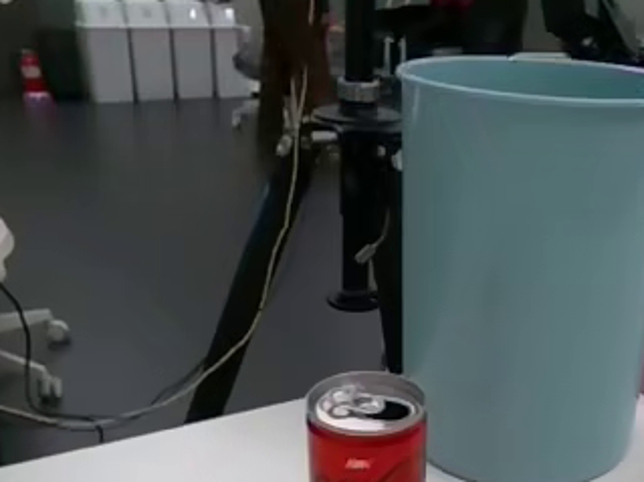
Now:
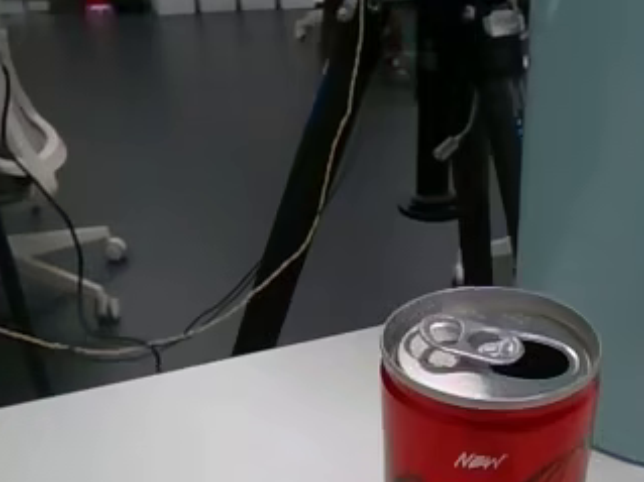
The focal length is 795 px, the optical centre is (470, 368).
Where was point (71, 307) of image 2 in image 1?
[18, 387]
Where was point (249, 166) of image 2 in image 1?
[188, 250]
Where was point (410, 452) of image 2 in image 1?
[322, 462]
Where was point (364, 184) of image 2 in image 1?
[300, 266]
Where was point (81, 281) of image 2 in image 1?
[28, 363]
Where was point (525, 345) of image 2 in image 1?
[386, 403]
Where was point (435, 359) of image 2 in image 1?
[335, 412]
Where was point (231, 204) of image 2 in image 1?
[171, 287]
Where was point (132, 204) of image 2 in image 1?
[73, 288]
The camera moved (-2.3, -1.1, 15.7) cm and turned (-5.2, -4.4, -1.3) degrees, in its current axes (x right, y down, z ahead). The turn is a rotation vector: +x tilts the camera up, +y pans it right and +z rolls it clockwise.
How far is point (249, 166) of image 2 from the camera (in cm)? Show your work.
Match in image 1: (188, 250)
Lens distortion: small
With the camera's turn undone = (188, 250) rotated by (5.2, 4.4, 1.3) degrees = (254, 173)
Parallax in y = 173 - 166 = 7 px, too small to triangulate
Depth by eye ≈ 307.7 cm
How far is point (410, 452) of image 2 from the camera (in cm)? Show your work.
Match in image 1: (322, 462)
Lens distortion: small
With the camera's turn undone = (322, 462) rotated by (5.2, 4.4, 1.3) degrees = (384, 386)
Parallax in y = 386 - 452 = -66 px
Pixels from centre = 386 - 368 = 18 px
Depth = (focal length × move down - pixels from centre × move ahead) / parallax = (795 × (-1.1) - 18 × 15.7) / (-66) = (-874.5 - 282.6) / (-66) = -1157.1 / (-66) = 17.5 cm
